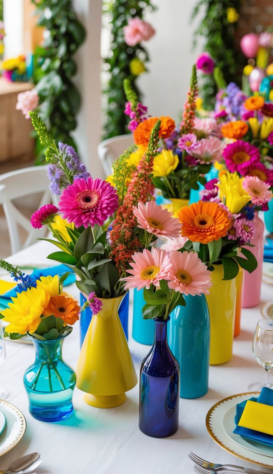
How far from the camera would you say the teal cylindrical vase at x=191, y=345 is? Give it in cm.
177.5 centimetres

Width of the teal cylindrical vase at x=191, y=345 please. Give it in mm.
81 millimetres

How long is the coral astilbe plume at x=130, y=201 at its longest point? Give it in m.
0.296 metres

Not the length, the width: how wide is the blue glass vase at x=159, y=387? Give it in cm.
7.3 centimetres

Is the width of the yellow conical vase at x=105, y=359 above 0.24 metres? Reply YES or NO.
NO

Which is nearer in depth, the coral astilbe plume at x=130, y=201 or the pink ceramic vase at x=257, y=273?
the coral astilbe plume

